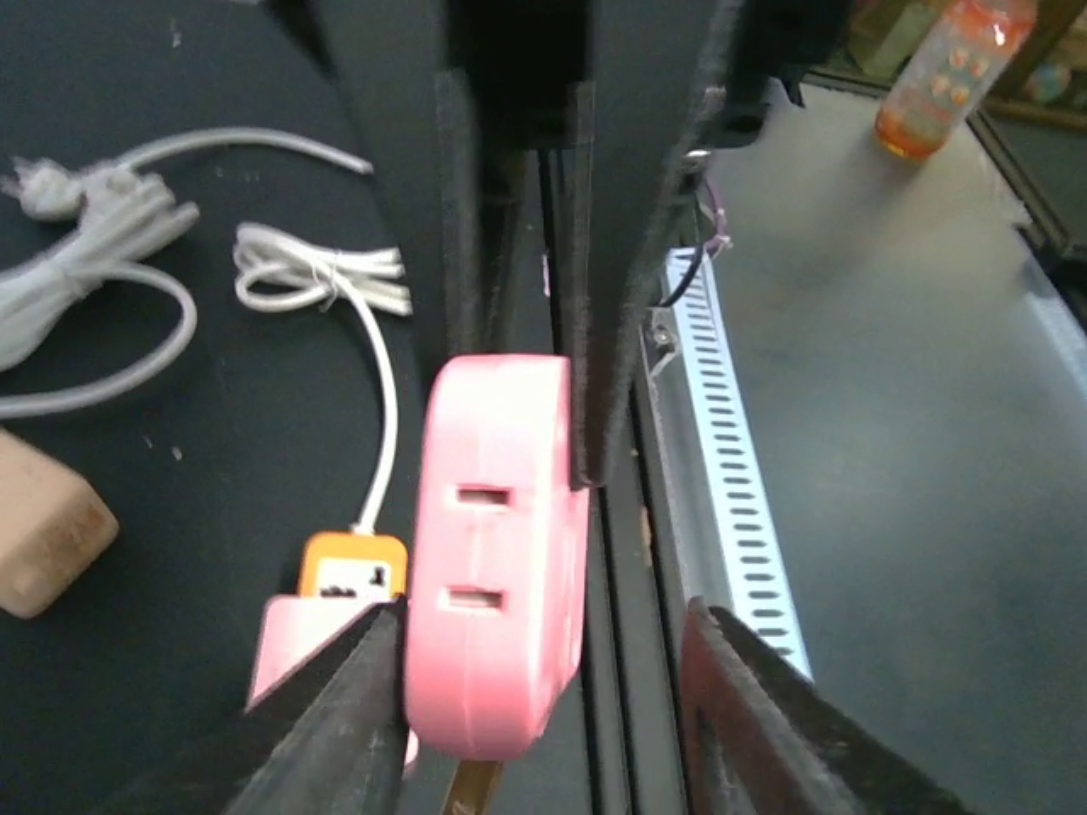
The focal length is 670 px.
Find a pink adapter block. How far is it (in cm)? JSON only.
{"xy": [496, 593], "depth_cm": 8.2}
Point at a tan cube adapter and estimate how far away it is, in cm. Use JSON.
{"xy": [58, 525], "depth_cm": 29.5}
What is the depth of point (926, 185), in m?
0.71
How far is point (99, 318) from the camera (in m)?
0.41
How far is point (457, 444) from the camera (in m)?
0.09
